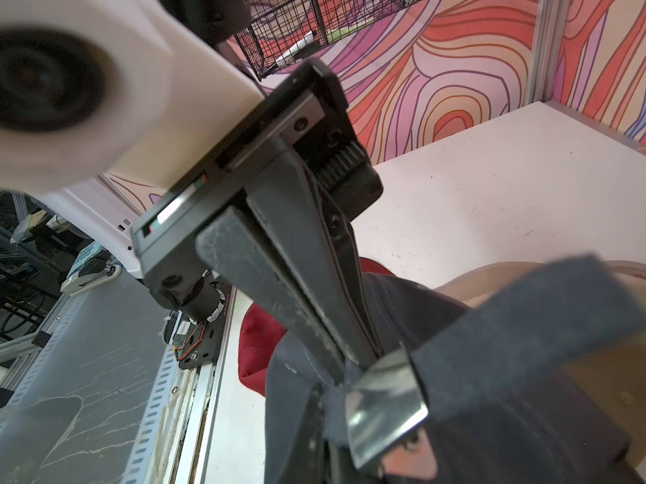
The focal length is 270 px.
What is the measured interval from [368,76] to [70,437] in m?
0.815

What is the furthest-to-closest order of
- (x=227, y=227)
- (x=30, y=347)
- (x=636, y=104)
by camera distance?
(x=30, y=347), (x=636, y=104), (x=227, y=227)

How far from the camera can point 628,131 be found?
44.7 cm

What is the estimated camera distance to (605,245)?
34.3 centimetres

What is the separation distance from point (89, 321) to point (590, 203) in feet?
3.250

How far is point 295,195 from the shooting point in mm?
97

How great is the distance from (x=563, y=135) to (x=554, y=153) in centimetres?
5.5

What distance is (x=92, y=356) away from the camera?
21.90 inches

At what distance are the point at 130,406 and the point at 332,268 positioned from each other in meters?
0.528

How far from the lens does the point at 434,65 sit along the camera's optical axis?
56.6cm

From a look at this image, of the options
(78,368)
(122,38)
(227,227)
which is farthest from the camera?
(78,368)

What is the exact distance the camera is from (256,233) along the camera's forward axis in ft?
0.331

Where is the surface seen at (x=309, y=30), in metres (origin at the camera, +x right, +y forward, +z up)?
(-0.022, 0.443, 0.323)

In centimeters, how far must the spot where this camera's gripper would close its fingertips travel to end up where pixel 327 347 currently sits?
1.7

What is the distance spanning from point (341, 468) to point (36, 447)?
2.227 feet

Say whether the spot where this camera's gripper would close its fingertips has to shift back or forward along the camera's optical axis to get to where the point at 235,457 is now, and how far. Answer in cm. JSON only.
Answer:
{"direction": "forward", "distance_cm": 24.5}

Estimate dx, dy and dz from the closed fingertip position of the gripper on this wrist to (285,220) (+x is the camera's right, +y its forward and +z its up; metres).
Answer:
(-0.016, 0.002, 0.058)

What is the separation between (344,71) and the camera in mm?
572

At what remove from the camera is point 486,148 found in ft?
1.776

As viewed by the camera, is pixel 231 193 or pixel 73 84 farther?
pixel 231 193

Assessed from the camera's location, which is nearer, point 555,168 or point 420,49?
point 555,168

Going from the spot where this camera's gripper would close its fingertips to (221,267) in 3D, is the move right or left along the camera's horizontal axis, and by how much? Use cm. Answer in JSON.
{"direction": "left", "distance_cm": 4.0}

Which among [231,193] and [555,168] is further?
[555,168]

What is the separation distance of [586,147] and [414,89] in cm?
33.1

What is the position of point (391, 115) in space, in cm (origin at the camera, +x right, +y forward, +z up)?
(16.0, 63.1, 27.7)

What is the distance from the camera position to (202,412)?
15.61 inches

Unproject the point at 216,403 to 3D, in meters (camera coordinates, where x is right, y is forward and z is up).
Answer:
(-0.153, 0.396, -0.218)
